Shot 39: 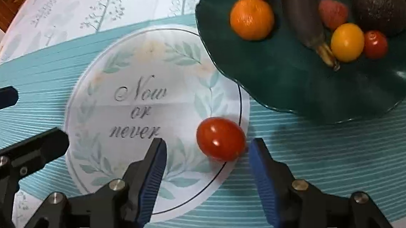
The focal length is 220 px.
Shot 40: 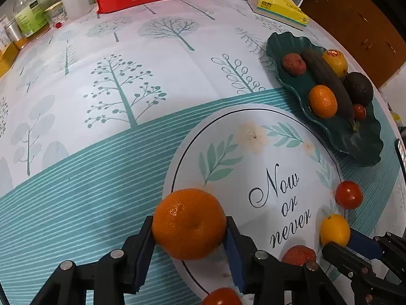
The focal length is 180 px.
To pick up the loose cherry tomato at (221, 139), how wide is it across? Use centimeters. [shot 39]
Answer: About 3.4 cm.
